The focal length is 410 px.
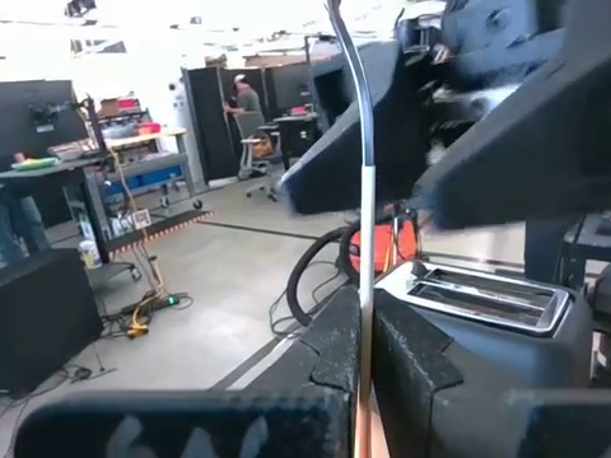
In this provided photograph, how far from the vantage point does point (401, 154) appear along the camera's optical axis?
14.9 centimetres

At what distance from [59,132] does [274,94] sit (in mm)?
3013

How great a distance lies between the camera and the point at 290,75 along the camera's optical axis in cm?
532.3

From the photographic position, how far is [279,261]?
346.1 centimetres

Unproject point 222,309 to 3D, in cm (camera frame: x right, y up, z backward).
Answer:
(-55.1, -54.0, -277.5)

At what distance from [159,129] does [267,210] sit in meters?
1.660

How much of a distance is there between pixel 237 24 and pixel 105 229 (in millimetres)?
3249

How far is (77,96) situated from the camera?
305.7 cm

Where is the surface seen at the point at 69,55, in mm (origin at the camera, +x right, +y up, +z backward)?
(-2604, 1920, -4667)

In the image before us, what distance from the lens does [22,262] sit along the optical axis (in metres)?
2.306

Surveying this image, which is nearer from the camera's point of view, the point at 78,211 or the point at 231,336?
the point at 231,336

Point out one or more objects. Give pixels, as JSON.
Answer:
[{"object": "metal shaft", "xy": [363, 333]}, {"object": "orange-handled spoon", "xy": [367, 191]}]

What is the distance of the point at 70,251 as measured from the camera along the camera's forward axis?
2.402 meters

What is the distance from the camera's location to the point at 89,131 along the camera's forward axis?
3111 millimetres

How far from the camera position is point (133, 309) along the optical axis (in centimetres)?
287.7

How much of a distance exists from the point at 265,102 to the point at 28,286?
4.032 metres

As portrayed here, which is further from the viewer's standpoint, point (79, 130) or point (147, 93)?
point (147, 93)
